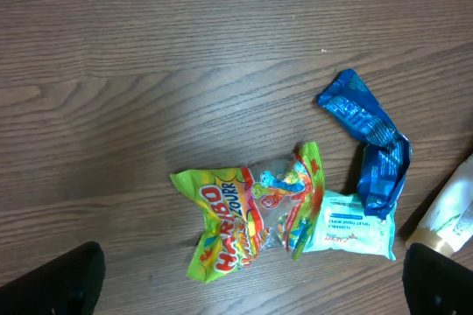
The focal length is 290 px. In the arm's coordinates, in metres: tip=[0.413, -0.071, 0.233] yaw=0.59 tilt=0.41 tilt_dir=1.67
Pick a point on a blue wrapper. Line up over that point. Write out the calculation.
Blue wrapper: pixel (347, 99)
Going straight down, the gripper lands at: (209, 171)
Gap right in the image ≈ 0.154 m
Gap up in the image ≈ 0.079 m
Image right, in the arm's axes = (cos(yaw), sin(yaw)) = (cos(0.59), sin(0.59)) = (0.831, 0.556)
Image up, in the arm's axes = (-sin(yaw), cos(yaw)) = (-0.556, 0.831)
Move = gap right * image right + gap up * image up = 0.154 * (0.831, 0.556) + 0.079 * (-0.556, 0.831) = (0.084, 0.151) m
Goal = tip + move = (0.413, -0.071) + (0.084, 0.151) = (0.497, 0.080) m
Length of the move = sqrt(0.084^2 + 0.151^2) = 0.173 m
Lined up before the move (within 0.02 m)? 0.173 >= 0.02, so no
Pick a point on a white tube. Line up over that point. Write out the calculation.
White tube: pixel (462, 208)
Going straight down, the gripper lands at: (209, 171)
Gap right in the image ≈ 0.317 m
Gap up in the image ≈ -0.052 m
Image right, in the arm's axes = (cos(yaw), sin(yaw)) = (cos(0.59), sin(0.59)) = (0.831, 0.556)
Image up, in the arm's axes = (-sin(yaw), cos(yaw)) = (-0.556, 0.831)
Move = gap right * image right + gap up * image up = 0.317 * (0.831, 0.556) + (-0.052) * (-0.556, 0.831) = (0.292, 0.133) m
Goal = tip + move = (0.413, -0.071) + (0.292, 0.133) = (0.705, 0.062) m
Length of the move = sqrt(0.292^2 + 0.133^2) = 0.321 m
Lined up before the move (within 0.02 m)? 0.321 >= 0.02, so no
